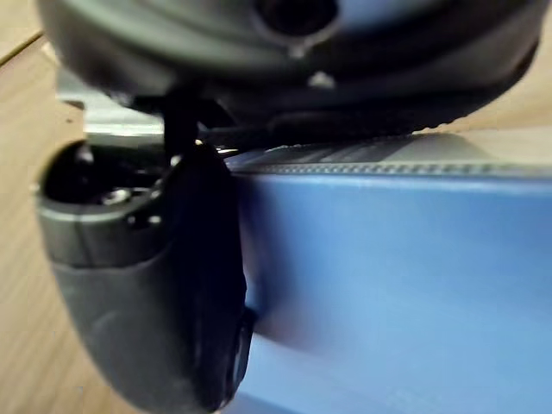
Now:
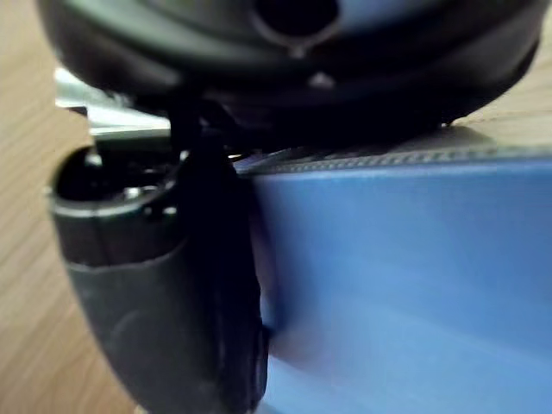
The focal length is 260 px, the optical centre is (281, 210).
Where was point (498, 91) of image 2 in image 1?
on the gripper
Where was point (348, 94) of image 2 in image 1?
on the gripper
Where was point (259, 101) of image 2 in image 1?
on the gripper
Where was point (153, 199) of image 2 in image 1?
on the gripper
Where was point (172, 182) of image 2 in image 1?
on the gripper
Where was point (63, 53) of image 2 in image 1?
on the gripper
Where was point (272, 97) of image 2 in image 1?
on the gripper
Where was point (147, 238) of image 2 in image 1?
on the gripper
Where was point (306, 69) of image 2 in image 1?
on the gripper
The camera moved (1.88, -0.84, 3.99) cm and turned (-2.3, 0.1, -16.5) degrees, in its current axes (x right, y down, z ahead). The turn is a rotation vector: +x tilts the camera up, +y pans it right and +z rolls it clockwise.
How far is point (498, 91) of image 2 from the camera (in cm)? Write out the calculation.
In image 1: it moves with the camera, so can't triangulate
Depth ~ 6.0 cm
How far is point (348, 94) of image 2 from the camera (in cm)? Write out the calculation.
In image 1: it moves with the camera, so can't triangulate
Depth ~ 5.3 cm
